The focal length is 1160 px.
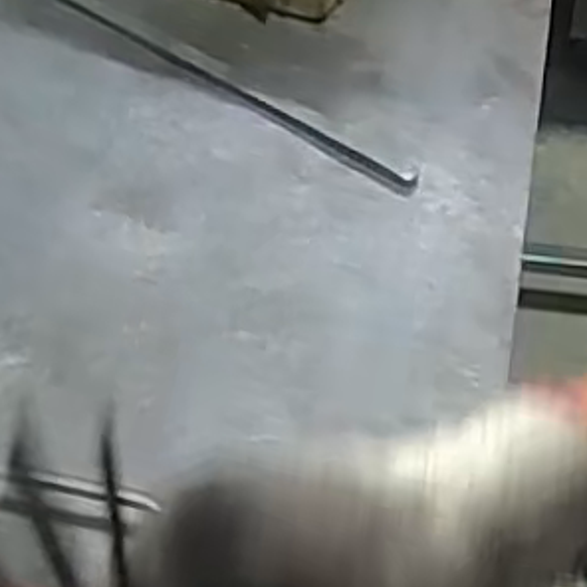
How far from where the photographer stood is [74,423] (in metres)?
0.45

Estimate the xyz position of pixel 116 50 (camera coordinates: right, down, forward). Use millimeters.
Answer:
(-91, -125, 589)

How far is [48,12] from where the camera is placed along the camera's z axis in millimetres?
608

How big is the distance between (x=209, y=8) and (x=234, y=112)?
8.3cm

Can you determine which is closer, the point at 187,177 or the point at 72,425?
the point at 72,425

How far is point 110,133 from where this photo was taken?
0.56m

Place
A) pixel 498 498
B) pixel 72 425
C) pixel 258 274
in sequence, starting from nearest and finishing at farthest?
pixel 498 498
pixel 72 425
pixel 258 274

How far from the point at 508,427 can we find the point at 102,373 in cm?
22.5

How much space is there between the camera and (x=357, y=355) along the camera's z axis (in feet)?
1.57

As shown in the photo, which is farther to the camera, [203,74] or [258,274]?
[203,74]

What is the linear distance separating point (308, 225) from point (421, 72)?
111 millimetres

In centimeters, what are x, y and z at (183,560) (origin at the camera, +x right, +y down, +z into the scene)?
(-2.1, 5.1, 22.4)

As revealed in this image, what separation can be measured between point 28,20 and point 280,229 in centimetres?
19.8

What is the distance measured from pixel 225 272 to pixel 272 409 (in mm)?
72

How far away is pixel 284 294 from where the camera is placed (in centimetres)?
49.4

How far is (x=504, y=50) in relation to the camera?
1.914 ft

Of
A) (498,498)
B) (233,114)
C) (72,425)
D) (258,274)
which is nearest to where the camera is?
(498,498)

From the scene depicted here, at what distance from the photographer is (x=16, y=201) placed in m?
0.53

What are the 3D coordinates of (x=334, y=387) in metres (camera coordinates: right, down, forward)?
(0.016, 0.038, 0.467)

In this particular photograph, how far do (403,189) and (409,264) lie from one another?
1.58 inches

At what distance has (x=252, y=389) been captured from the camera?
1.522 ft

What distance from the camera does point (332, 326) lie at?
1.601ft

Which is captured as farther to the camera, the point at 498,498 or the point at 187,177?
the point at 187,177
